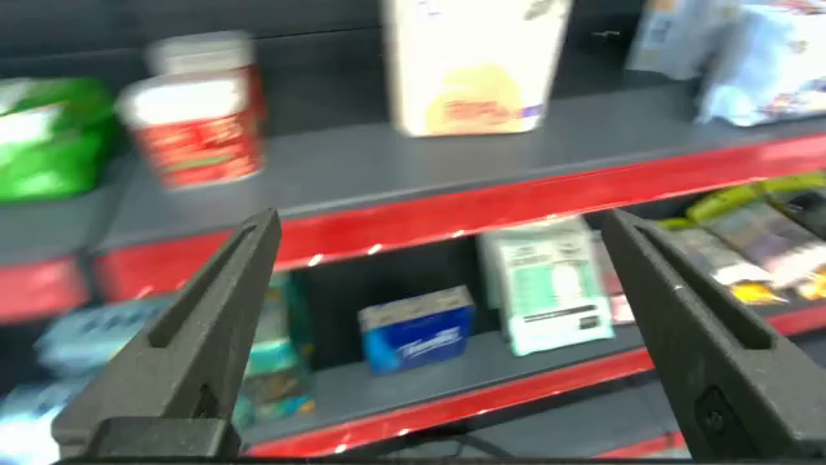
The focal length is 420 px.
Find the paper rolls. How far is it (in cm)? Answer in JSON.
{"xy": [475, 65], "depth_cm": 39.7}
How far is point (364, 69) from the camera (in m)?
0.586
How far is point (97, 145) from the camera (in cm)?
39.9
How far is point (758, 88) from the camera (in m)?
0.425
